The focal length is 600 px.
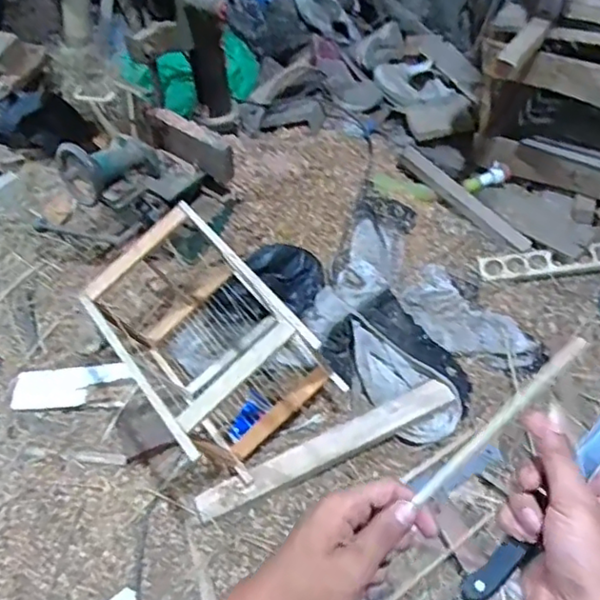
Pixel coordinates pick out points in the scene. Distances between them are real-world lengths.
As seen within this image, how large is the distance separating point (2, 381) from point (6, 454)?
0.156 meters

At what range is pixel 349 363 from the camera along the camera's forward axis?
1054 mm

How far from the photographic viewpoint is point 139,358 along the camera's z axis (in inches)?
42.35

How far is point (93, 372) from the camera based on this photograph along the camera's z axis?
110.9 centimetres

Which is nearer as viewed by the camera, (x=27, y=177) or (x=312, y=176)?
(x=312, y=176)

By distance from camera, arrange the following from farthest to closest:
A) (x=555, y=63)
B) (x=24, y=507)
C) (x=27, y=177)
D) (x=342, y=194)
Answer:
(x=27, y=177), (x=342, y=194), (x=555, y=63), (x=24, y=507)

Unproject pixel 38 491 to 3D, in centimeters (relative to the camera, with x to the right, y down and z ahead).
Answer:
(-43.4, 31.9, 99.0)

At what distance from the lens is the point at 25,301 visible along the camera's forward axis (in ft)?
4.061

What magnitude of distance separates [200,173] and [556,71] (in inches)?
27.43

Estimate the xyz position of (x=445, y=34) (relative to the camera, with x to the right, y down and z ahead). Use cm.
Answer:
(42.2, -77.0, 172.9)

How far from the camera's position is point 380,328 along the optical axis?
1048 mm

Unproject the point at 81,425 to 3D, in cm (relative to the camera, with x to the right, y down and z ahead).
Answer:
(-39.0, 22.4, 106.3)

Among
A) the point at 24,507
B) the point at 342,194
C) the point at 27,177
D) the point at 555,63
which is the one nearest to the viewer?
the point at 24,507

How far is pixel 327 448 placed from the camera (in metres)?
0.995

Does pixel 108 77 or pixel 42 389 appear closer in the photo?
pixel 42 389

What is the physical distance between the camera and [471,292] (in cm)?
118.7

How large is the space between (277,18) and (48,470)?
129.7 centimetres

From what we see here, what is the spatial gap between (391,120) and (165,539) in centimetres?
114.7

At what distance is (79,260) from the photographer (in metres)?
1.286

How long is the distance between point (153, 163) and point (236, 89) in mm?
402

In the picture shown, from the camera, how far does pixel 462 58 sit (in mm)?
1727

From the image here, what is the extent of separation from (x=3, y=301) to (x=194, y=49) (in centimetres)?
64.8

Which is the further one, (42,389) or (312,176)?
(312,176)
